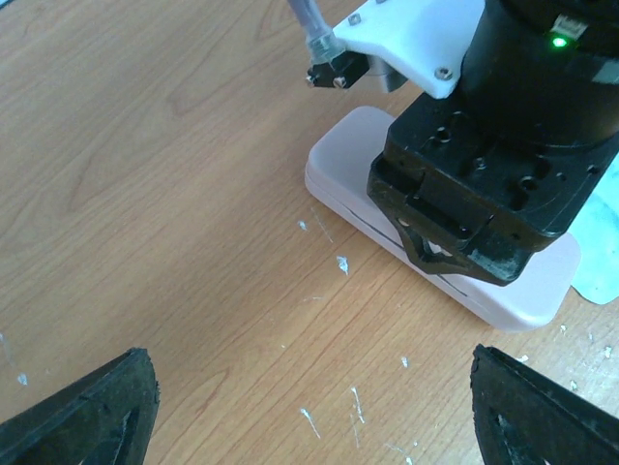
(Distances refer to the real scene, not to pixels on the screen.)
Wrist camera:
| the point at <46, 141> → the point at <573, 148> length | 33.8 centimeters |
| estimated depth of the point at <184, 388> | 23.2 centimeters |
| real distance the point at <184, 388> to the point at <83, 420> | 17.9 centimeters |
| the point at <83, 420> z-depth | 6.8 centimeters |
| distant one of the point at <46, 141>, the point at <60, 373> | the point at <46, 141> |
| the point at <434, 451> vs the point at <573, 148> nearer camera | the point at <573, 148> |
